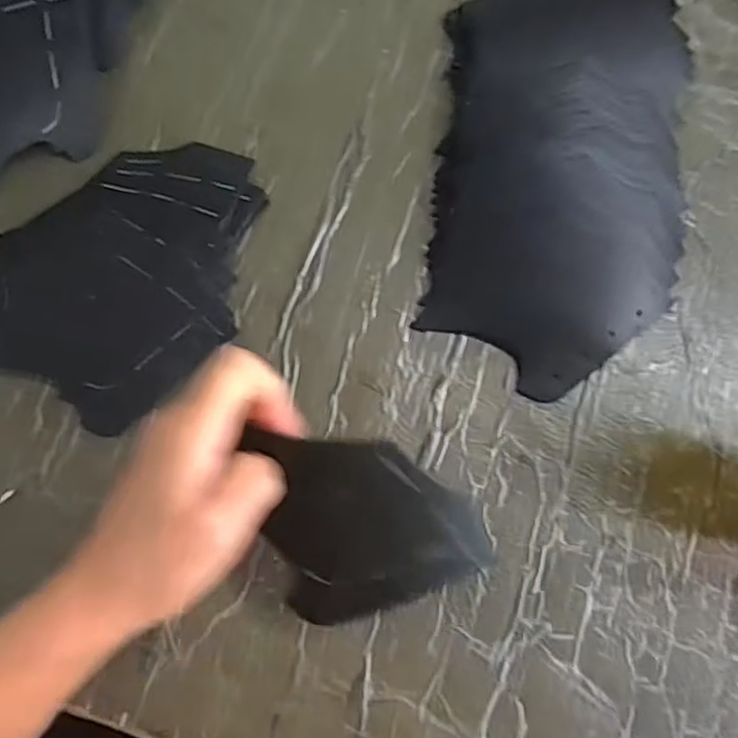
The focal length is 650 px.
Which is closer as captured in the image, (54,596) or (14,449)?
(54,596)

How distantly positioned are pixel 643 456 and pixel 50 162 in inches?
16.08

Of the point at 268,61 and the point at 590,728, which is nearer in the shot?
the point at 590,728

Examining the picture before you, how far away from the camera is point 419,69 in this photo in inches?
17.18

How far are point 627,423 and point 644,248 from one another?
10.7 centimetres

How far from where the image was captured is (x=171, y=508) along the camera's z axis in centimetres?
25.3

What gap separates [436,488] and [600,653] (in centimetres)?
14.6

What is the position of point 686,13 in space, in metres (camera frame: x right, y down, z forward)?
(0.215, -0.241, 0.440)

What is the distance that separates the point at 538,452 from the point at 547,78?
23.5cm

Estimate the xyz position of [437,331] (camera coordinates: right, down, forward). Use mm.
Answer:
(41, -23, 395)

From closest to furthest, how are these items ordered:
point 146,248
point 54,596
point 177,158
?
point 54,596 → point 146,248 → point 177,158

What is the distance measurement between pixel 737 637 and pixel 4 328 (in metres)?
0.435

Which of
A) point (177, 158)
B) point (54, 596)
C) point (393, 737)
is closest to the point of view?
point (54, 596)

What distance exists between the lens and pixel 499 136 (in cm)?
39.7

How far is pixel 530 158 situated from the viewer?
1.279 ft

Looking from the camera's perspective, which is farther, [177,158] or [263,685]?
[177,158]

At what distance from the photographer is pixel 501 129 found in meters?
0.398

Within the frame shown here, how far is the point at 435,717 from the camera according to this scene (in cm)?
34.4

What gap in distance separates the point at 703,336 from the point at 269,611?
0.298 metres

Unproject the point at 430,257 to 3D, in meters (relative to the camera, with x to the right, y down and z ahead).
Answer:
(0.038, -0.070, 0.404)

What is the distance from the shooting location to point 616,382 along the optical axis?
38.7cm

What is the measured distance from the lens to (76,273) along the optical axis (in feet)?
1.205

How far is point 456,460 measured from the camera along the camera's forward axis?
0.378 m
